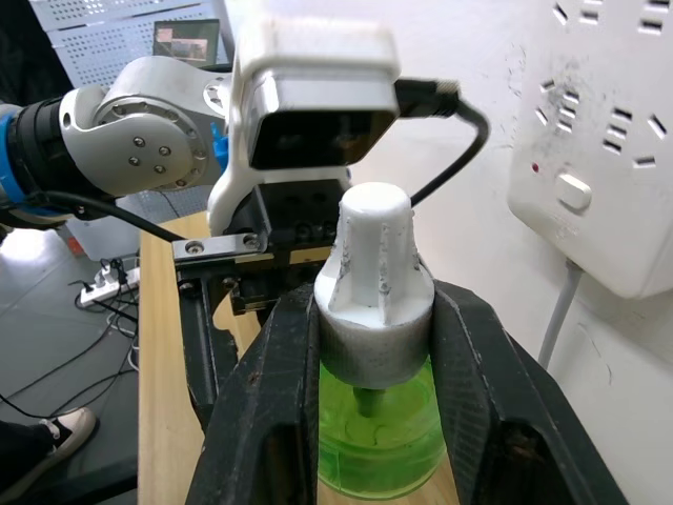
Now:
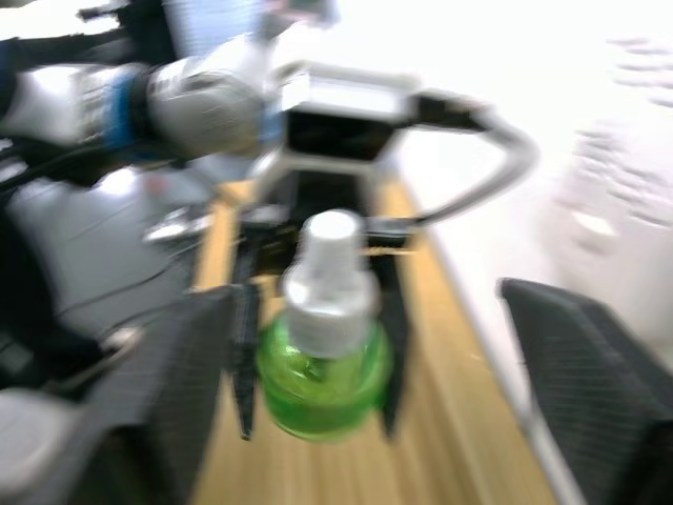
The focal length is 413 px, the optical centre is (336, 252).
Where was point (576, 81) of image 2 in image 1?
[518, 37]
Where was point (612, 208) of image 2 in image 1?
[598, 158]
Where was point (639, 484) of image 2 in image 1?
on the gripper
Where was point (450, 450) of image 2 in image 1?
hidden
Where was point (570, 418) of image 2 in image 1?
on the gripper
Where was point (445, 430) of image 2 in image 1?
hidden
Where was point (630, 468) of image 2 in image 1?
on the gripper
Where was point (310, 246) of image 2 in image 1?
moved
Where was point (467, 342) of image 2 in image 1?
hidden
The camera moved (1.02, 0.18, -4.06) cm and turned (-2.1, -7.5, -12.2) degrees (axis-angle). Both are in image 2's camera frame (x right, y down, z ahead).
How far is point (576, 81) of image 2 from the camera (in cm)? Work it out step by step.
Match in image 1: (518, 37)
Lens distortion: small
Corrected for the turn = (518, 37) rotated by (2.1, 7.5, 12.2) degrees = (640, 54)
Shift in x = 640 − 576 = 64 px
Pixels from centre = 640 − 336 = 304 px
Depth = (focal length × move right − pixels from centre × move ahead) ÷ shift = (413 × 1.02 − 304 × (-4.06)) ÷ 64 = (421.26 − (-1234.24)) ÷ 64 = 1655.5 ÷ 64 = 25.9 cm
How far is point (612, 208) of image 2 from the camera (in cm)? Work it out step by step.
Match in image 1: (598, 158)
Lens distortion: small
Corrected for the turn = (598, 158) rotated by (2.1, 7.5, 12.2) degrees = (701, 202)
Shift in x = 701 − 612 = 89 px
Pixels from centre = 701 − 336 = 365 px
Depth = (focal length × move right − pixels from centre × move ahead) ÷ shift = (413 × 1.02 − 365 × (-4.06)) ÷ 89 = (421.26 − (-1481.9)) ÷ 89 = 1903.16 ÷ 89 = 21.4 cm
